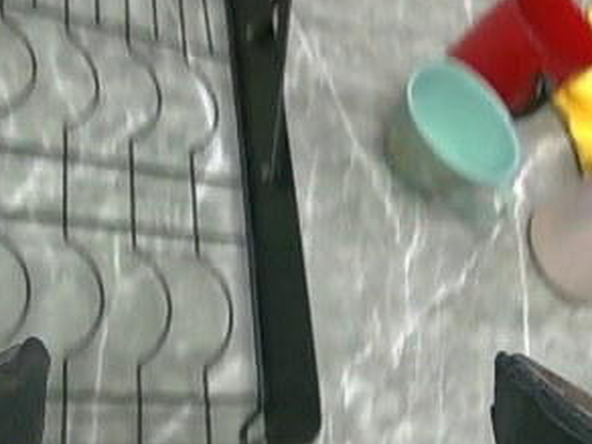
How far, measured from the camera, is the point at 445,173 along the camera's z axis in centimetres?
52.0

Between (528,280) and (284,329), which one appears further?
(528,280)

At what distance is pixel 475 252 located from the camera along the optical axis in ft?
1.877

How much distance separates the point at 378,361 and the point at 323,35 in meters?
0.250

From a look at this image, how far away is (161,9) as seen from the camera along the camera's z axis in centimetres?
52.1

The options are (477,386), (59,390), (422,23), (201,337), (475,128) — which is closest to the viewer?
(59,390)

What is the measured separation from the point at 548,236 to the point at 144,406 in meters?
0.339

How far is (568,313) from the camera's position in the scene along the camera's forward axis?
1.953ft

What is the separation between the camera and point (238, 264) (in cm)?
46.3

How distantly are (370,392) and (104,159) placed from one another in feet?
0.673

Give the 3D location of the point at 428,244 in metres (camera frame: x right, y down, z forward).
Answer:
(0.092, 0.016, 0.552)

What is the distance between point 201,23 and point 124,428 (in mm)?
279

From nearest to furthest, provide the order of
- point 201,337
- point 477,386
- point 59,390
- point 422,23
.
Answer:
1. point 59,390
2. point 201,337
3. point 477,386
4. point 422,23

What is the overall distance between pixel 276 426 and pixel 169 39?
0.258m

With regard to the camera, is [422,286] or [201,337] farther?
[422,286]

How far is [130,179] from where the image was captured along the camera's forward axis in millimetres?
444

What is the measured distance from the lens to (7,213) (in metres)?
0.402

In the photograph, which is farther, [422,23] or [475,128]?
[422,23]

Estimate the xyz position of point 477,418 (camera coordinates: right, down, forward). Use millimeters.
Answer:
(117, 127, 504)

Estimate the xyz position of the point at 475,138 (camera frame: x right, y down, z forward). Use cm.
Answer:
(12.7, -5.8, 56.5)

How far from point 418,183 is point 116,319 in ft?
0.788

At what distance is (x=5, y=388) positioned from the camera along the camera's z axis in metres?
0.126

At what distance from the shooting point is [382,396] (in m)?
0.473
